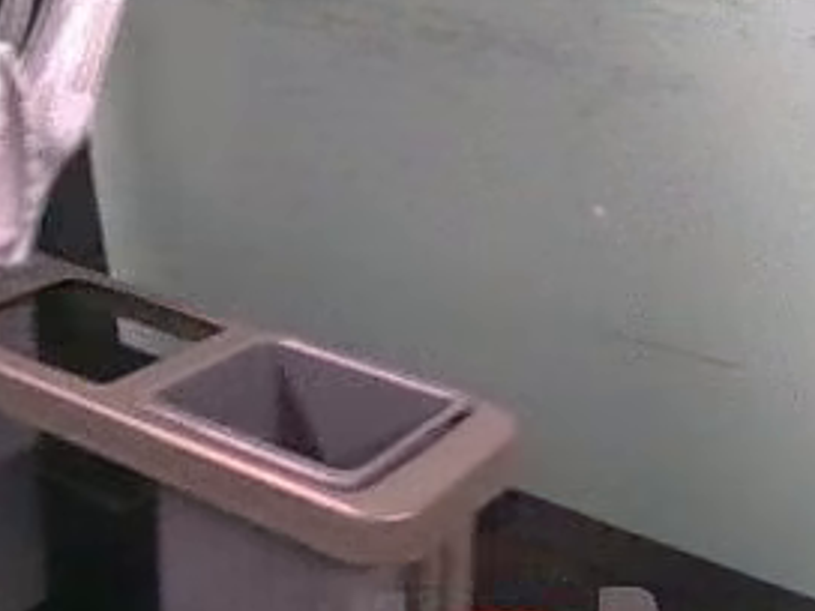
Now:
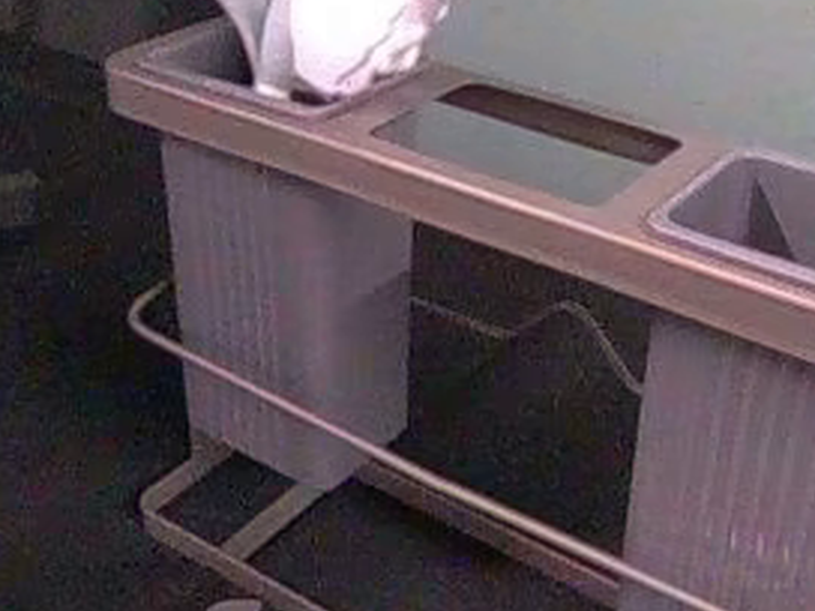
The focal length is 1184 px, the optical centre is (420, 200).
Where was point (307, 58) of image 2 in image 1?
out of view
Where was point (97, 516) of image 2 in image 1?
out of view
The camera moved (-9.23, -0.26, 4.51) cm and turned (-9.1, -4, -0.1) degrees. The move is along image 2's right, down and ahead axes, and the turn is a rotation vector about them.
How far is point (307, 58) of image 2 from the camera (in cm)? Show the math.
In image 1: out of view, so can't triangulate
Depth by eye ≈ 28.2 cm
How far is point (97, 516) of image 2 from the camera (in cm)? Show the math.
In image 1: out of view, so can't triangulate
Depth by eye ≈ 39.2 cm
